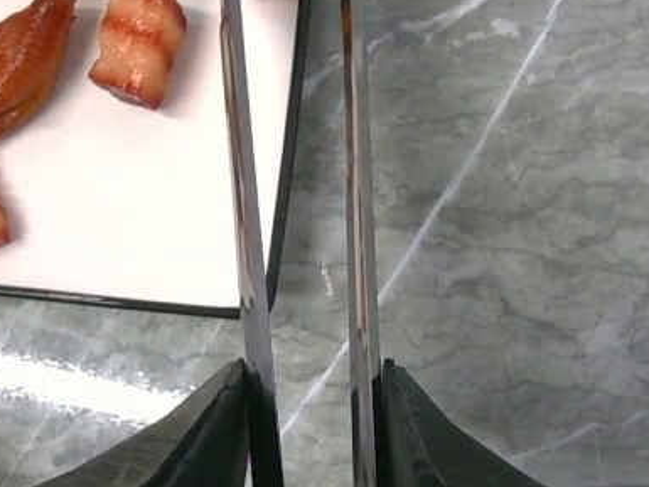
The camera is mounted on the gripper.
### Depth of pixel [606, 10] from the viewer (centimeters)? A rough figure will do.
22 cm

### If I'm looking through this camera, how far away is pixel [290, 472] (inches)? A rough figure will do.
9 in

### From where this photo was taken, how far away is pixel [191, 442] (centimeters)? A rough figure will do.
10 cm

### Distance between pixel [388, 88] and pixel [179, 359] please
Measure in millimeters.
117 mm

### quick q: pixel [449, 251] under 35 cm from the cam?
Yes

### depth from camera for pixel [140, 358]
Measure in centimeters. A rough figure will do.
23 cm

